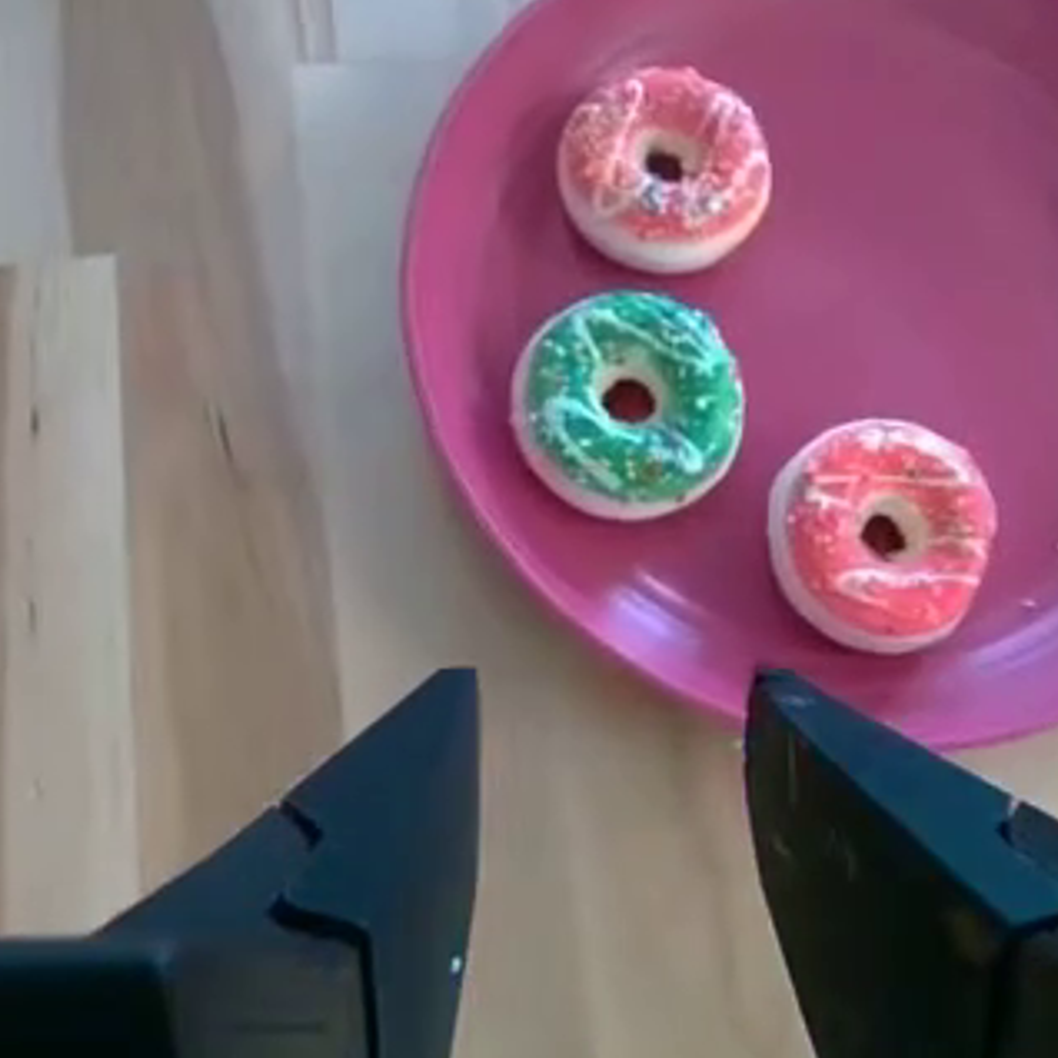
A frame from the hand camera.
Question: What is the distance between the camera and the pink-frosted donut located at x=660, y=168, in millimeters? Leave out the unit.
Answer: 259

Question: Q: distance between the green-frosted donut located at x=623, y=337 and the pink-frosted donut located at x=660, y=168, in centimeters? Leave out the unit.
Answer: 5

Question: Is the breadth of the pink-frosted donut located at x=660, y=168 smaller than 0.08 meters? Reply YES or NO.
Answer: YES

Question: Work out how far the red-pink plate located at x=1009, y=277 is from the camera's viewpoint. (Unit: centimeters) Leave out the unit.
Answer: 26

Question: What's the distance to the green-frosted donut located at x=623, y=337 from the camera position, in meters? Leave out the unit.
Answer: 0.23

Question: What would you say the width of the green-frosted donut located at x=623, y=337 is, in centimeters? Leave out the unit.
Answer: 5

